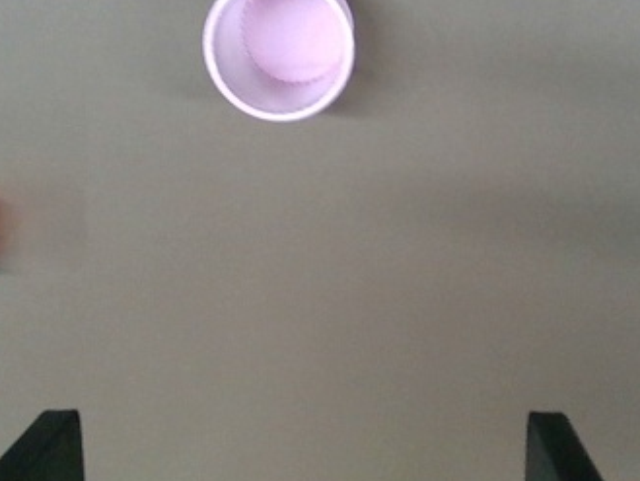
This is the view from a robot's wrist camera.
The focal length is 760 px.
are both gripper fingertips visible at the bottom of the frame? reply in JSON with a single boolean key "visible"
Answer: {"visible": true}
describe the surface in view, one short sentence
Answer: It's a plain, smooth greyish-beige surface with some soft shadows.
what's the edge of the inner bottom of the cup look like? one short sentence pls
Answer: It has a fine ridged or toothed edge running around it.
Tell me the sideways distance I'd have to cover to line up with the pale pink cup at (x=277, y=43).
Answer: Left by 44 mm.
